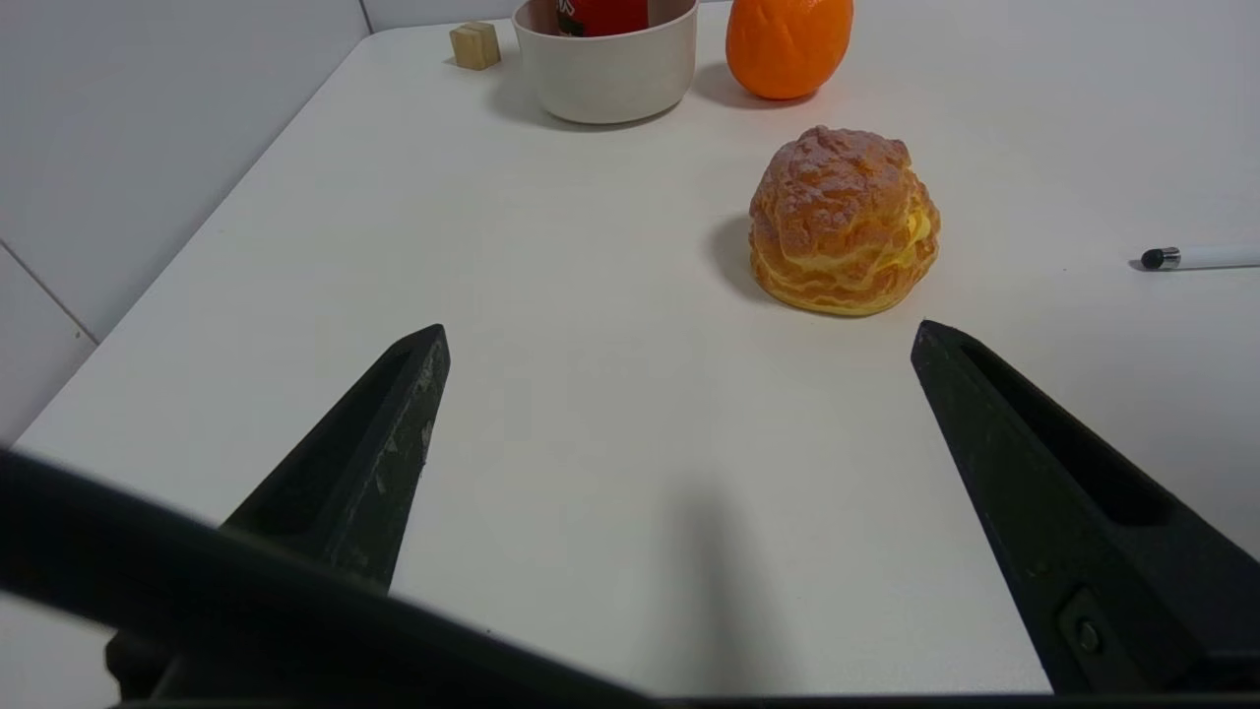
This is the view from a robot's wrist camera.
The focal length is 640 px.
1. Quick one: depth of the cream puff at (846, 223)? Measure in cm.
Approximately 22.3 centimeters
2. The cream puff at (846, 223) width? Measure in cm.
Approximately 7.2 centimeters
